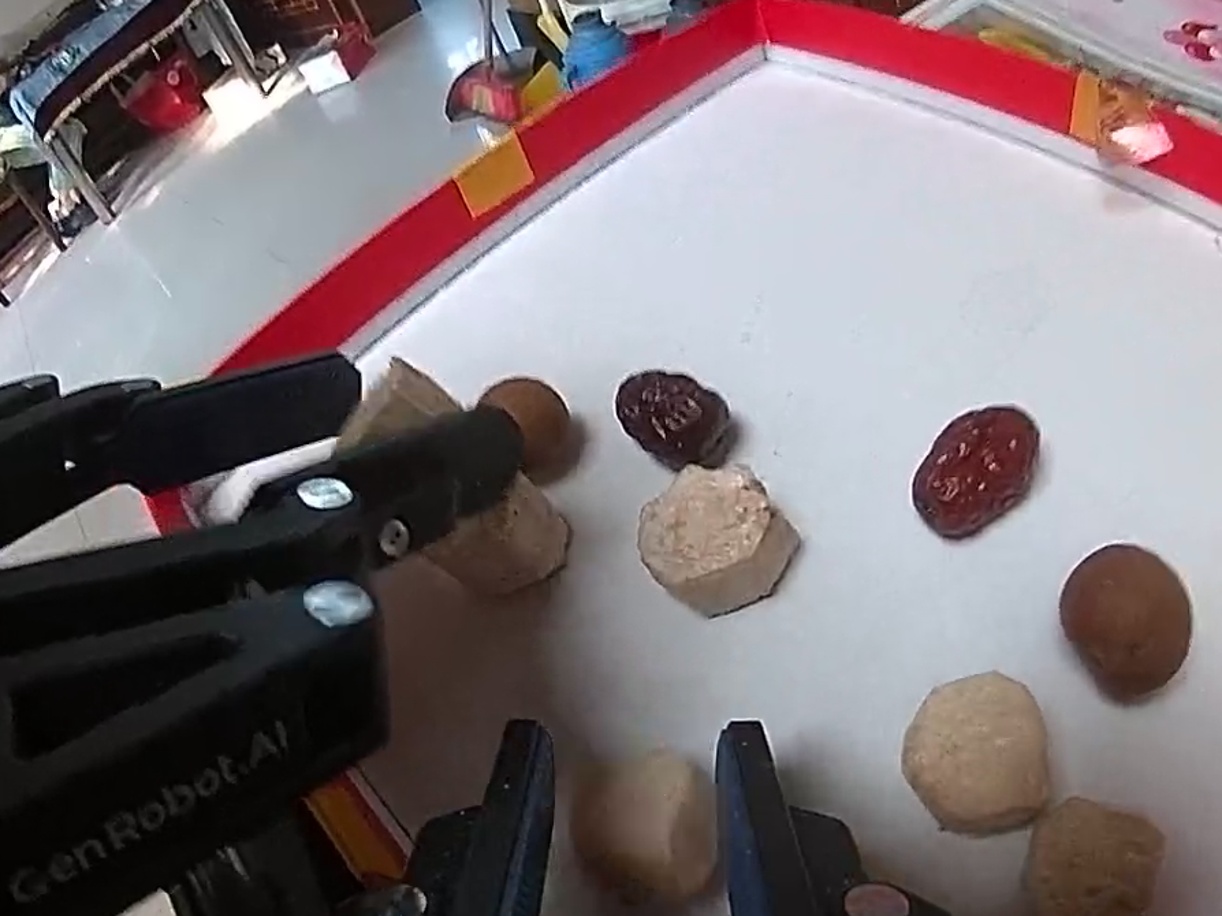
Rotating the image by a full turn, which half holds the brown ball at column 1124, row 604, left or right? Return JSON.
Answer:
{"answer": "right"}
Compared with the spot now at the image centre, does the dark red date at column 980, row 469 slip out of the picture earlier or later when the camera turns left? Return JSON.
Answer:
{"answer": "earlier"}
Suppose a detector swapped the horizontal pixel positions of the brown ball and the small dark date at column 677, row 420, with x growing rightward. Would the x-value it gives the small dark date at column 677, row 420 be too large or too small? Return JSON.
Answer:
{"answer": "too large"}
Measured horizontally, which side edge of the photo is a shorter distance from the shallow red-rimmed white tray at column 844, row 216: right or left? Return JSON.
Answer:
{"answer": "right"}
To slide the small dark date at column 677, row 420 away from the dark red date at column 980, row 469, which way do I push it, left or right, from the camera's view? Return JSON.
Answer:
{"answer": "left"}
